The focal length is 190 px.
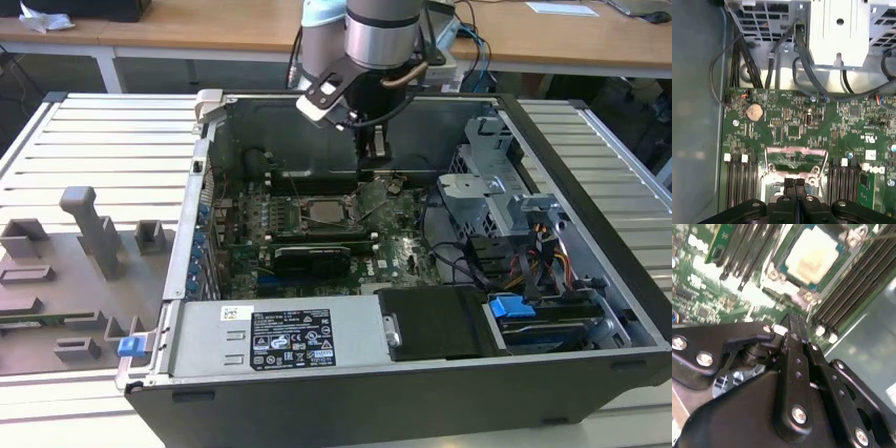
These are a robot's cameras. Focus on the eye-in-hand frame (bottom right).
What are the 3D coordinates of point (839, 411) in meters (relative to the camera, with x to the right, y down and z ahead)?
(0.022, 0.030, 0.073)

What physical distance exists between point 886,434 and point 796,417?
0.158 feet

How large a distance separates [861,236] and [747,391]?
0.187 meters

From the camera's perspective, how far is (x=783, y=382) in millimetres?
75

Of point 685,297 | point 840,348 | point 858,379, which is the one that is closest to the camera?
point 858,379

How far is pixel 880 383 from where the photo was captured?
0.538 ft

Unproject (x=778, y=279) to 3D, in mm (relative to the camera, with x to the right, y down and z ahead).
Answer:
(-6, -61, 199)

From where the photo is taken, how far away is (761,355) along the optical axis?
0.363ft

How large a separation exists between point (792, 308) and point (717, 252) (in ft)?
0.331

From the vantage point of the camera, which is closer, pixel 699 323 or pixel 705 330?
pixel 705 330

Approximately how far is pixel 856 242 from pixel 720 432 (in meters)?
0.199

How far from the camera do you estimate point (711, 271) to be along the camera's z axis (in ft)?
0.646

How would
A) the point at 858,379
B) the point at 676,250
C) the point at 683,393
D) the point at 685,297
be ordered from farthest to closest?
the point at 685,297
the point at 676,250
the point at 858,379
the point at 683,393

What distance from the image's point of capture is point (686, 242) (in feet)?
0.593

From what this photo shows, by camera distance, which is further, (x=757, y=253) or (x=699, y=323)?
(x=699, y=323)

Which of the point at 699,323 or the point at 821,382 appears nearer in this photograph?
the point at 821,382

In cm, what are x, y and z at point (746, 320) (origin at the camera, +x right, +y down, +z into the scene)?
(-4.7, -2.0, 23.1)

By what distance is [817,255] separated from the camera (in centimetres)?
18.4

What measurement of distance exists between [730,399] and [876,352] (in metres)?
0.163

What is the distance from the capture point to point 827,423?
0.074m

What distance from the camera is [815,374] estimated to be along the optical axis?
10.2 cm

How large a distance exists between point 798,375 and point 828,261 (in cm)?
14.5

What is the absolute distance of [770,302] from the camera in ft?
0.719
